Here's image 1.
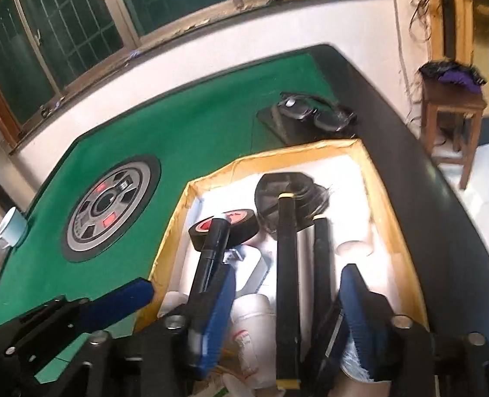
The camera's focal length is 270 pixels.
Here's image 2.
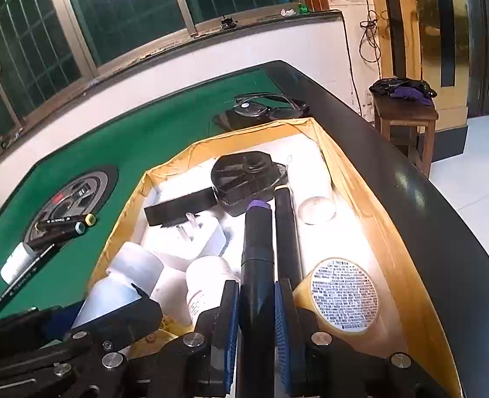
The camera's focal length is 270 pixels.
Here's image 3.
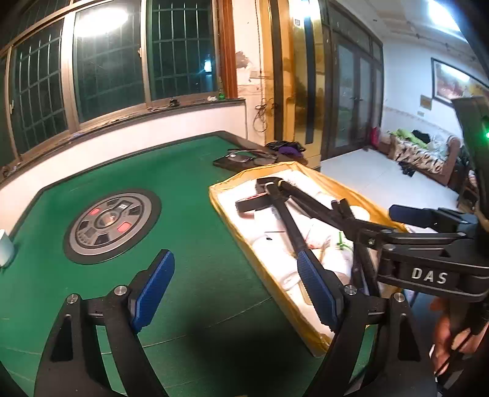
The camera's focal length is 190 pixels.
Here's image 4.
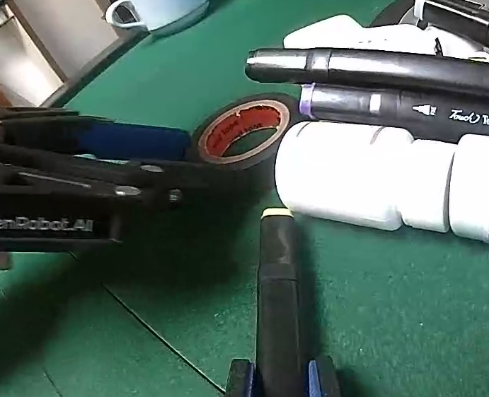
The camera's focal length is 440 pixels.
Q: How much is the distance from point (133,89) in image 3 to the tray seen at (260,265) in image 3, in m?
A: approximately 1.514 m
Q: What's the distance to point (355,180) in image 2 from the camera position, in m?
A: approximately 0.167 m
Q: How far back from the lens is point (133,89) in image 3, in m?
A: approximately 1.092 m
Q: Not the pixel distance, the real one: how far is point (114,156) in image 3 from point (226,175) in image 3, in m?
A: approximately 1.128 m
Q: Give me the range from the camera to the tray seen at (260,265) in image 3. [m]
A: approximately 0.168 m
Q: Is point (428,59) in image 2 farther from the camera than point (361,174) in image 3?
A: nope
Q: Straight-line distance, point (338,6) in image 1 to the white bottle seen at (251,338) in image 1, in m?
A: approximately 1.408 m
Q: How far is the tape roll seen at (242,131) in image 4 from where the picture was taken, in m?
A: approximately 0.218 m
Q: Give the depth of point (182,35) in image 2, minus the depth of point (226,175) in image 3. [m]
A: 0.779 m
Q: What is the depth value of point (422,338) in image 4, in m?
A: approximately 0.114 m
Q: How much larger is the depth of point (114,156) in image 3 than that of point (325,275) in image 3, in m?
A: approximately 1.045 m
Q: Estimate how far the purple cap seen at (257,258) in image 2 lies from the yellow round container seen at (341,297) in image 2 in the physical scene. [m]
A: approximately 0.043 m
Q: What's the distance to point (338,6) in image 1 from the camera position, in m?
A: approximately 0.999 m
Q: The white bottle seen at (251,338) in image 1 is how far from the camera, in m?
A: approximately 0.150 m
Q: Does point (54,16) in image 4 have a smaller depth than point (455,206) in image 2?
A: nope
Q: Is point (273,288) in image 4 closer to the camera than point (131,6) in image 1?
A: yep
